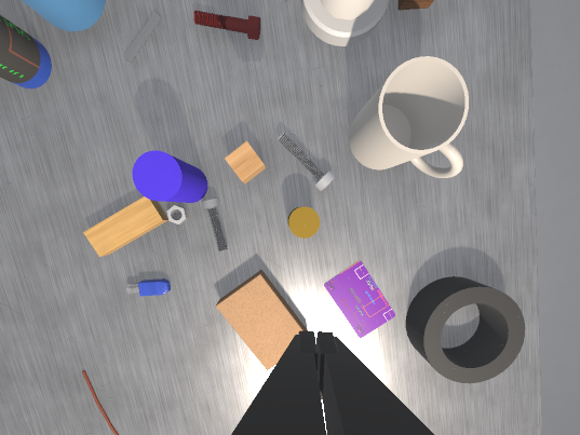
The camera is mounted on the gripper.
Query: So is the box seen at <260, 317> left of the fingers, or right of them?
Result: left
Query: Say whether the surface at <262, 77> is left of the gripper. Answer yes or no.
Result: yes
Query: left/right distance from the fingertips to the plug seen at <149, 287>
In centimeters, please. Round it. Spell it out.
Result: eighteen centimetres left
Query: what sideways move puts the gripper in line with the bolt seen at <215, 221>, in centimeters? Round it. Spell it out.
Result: ten centimetres left
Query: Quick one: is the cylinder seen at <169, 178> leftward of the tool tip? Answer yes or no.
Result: yes
